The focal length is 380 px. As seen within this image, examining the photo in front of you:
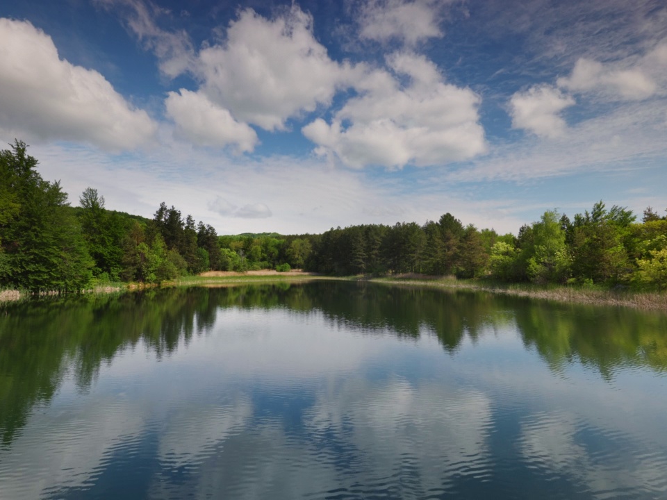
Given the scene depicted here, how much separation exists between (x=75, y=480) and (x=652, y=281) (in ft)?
142

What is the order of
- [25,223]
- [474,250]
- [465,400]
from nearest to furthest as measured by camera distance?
[465,400] < [25,223] < [474,250]

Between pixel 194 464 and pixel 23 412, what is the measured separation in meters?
5.94

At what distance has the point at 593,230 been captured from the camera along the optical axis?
146ft

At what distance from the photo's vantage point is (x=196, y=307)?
117 ft

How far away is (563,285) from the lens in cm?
4839

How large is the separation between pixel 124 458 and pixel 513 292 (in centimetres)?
5096

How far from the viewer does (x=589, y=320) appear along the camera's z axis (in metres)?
27.2

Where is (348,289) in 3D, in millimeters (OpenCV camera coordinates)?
(2259, 6653, 64548)

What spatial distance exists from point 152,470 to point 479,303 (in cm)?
3751

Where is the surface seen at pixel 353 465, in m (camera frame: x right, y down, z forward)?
(0.38, 4.34, 7.71)

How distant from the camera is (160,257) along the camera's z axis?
6235 centimetres

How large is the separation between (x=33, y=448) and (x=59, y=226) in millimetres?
41494

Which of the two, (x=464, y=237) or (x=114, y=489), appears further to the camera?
(x=464, y=237)

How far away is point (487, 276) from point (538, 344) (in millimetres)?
50807

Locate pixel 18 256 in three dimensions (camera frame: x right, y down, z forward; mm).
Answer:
(-31864, 684, 36066)

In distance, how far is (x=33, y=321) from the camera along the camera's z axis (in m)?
23.2

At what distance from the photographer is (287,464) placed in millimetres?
7681

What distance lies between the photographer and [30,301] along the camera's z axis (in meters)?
34.4

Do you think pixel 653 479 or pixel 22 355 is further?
pixel 22 355

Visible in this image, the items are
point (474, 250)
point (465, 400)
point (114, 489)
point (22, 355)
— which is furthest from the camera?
point (474, 250)

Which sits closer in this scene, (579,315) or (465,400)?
(465,400)

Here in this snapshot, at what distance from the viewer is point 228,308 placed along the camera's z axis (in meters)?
35.2
